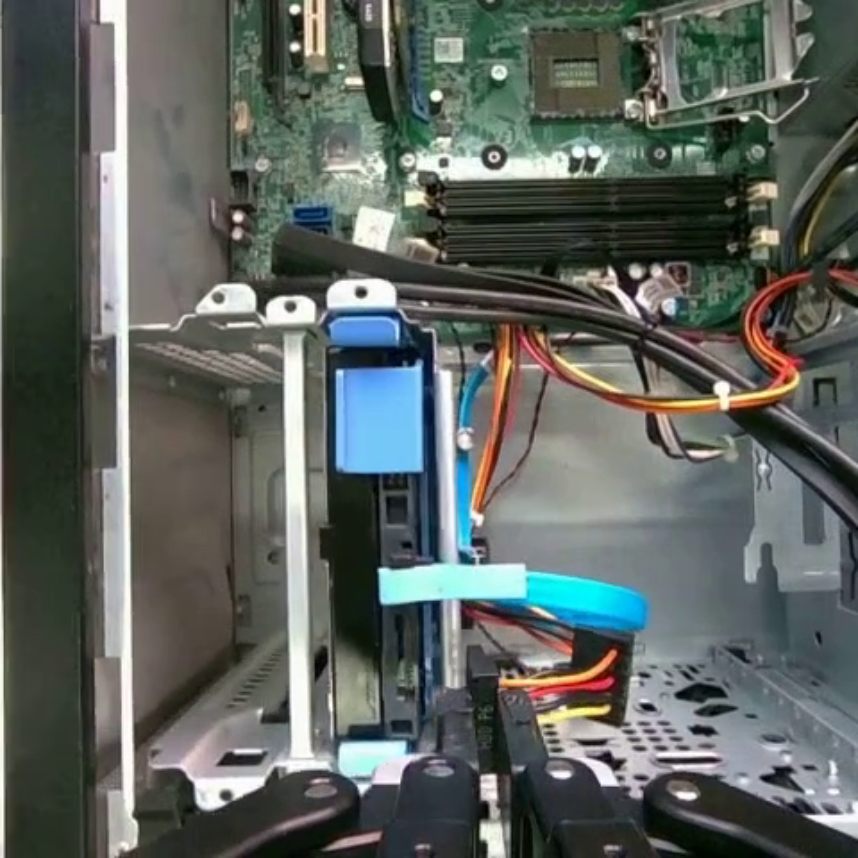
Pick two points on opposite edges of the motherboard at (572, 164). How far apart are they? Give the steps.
True size ≈ 24.5 cm
Edges: (231, 164), (769, 164)
Size in pixels = 769 - 231 = 538 px
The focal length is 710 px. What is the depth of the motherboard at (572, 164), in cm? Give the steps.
Depth = focal length × true size / size in pixels = 710 × 24.5 / 538 = 32.3 cm
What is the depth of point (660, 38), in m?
0.315
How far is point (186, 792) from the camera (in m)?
0.170
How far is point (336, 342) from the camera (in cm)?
17.5
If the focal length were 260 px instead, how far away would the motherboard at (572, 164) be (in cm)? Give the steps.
Depth = focal length × true size / size in pixels = 260 × 24.5 / 538 = 11.8 cm
